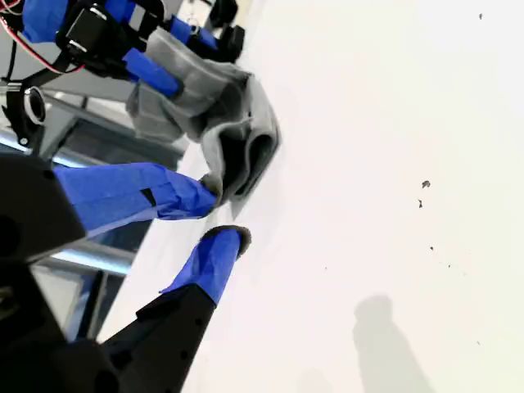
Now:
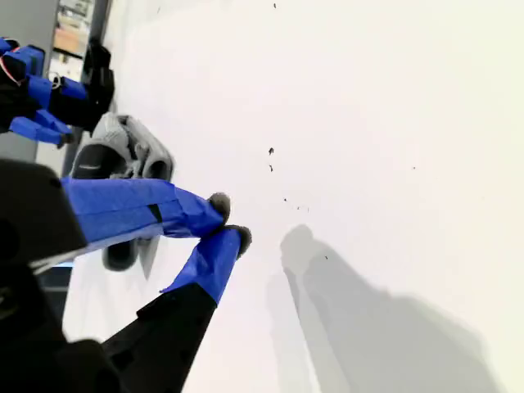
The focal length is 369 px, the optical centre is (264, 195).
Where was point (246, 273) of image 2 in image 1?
[353, 303]
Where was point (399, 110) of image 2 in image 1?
out of view
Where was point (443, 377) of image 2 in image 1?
out of view
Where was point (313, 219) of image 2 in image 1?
[465, 286]
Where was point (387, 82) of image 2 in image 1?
out of view
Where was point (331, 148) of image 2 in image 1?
[517, 215]
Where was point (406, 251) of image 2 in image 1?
out of view
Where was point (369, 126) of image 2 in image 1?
out of view
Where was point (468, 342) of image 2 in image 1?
out of view
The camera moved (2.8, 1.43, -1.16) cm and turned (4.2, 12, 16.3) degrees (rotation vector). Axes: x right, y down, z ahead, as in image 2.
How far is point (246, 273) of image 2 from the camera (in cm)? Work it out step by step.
Match in image 1: (353, 303)
Lens distortion: small
Without the rotation = (353, 303) rotated by (-4.2, -12, -16.3) degrees = (306, 310)
Parallax in x = 306 − 246 = 60 px
Pixels from centre = 306 − 264 = 42 px
Depth = (focal length × move right − pixels from centre × move ahead) ÷ parallax = (369 × 2.8 − 42 × (-1.16)) ÷ 60 = (1033.2 − (-48.72)) ÷ 60 = 1081.92 ÷ 60 = 18.0 cm
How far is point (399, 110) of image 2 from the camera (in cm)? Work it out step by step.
Match in image 1: out of view, so can't triangulate
Estimated depth ≈ 11.9 cm
